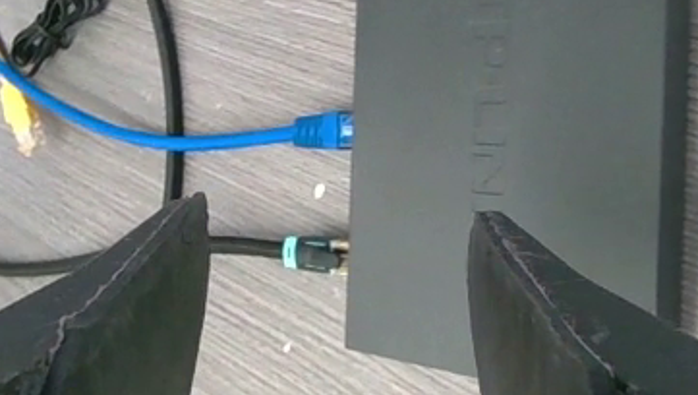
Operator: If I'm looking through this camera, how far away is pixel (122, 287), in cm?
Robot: 10.1 cm.
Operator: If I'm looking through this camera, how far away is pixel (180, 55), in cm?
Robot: 35.4 cm.
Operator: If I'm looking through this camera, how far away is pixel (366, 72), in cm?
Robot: 26.8 cm.
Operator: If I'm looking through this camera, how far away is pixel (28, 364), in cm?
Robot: 7.8 cm.
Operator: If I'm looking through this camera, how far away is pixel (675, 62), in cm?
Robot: 21.9 cm.
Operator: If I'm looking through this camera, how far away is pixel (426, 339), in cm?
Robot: 26.1 cm.
